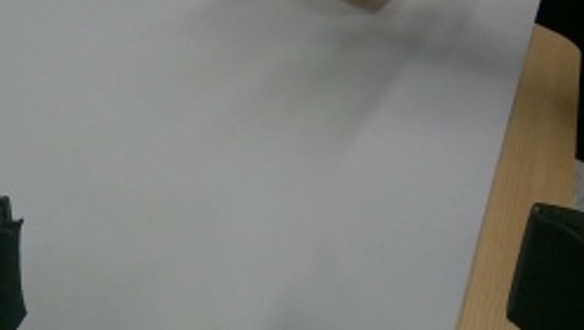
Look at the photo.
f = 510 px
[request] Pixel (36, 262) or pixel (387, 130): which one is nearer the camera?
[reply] pixel (36, 262)
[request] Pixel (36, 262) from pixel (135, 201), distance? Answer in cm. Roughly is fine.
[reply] approximately 4 cm
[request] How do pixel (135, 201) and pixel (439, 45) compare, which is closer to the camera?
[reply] pixel (135, 201)
